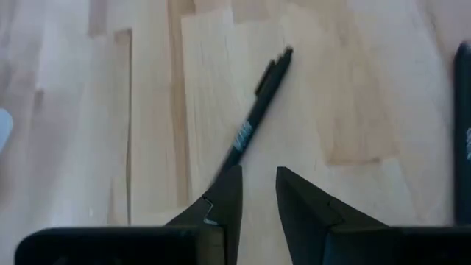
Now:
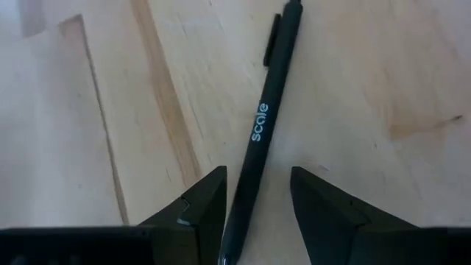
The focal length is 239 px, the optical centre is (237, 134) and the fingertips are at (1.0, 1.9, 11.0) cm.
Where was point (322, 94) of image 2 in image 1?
[288, 123]
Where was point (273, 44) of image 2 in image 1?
[264, 81]
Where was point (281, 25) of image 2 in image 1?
[273, 70]
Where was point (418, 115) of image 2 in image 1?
[350, 153]
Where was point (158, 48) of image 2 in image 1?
[181, 68]
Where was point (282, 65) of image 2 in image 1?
[267, 97]
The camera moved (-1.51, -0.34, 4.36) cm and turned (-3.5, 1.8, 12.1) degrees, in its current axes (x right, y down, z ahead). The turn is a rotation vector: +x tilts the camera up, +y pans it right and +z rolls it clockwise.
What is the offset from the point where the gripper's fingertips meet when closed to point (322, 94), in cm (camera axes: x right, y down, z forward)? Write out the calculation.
Same point in image 1: (288, 123)
Lens distortion: small
Corrected for the turn = (288, 123) rotated by (3.5, -1.8, -12.1) degrees = (276, 99)
Disparity in x = 276 − 322 = -46 px
Pixels from centre = 276 − 237 = 39 px
Depth = (focal length × move right − pixels from centre × move ahead) ÷ disparity = (239 × (-1.51) − 39 × 4.36) ÷ (-46) = (-360.89 − 170.04) ÷ (-46) = -530.93 ÷ (-46) = 11.5 cm
Right of the camera = (x − centre x) × depth ÷ focal length = (322 − 237) × 11.5 ÷ 239 = 4.1 cm
Down from the camera = (y − centre y) × depth ÷ focal length = (94 − 134) × 11.5 ÷ 239 = -1.9 cm
Offset = (right, down, depth) − fingertips = (4.1, -1.9, 11.5) − (1.0, 1.9, 11.0) = (3.1, -3.8, 0.5) cm
Would the fingertips close on that exact spot? no
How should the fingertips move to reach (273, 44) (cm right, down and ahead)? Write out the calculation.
Same point in image 1: (264, 81)
Lens distortion: small
Corrected for the turn = (264, 81) rotated by (3.5, -1.8, -12.1) degrees = (243, 62)
Disparity in x = 243 − 273 = -30 px
Pixels from centre = 243 − 237 = 6 px
Depth = (focal length × move right − pixels from centre × move ahead) ÷ disparity = (239 × (-1.51) − 6 × 4.36) ÷ (-30) = (-360.89 − 26.16) ÷ (-30) = -387.05 ÷ (-30) = 12.9 cm
Right of the camera = (x − centre x) × depth ÷ focal length = (273 − 237) × 12.9 ÷ 239 = 1.9 cm
Down from the camera = (y − centre y) × depth ÷ focal length = (44 − 134) × 12.9 ÷ 239 = -4.9 cm
Offset = (right, down, depth) − fingertips = (1.9, -4.9, 12.9) − (1.0, 1.9, 11.0) = (0.9, -6.8, 1.9) cm
Would the fingertips close on that exact spot? no
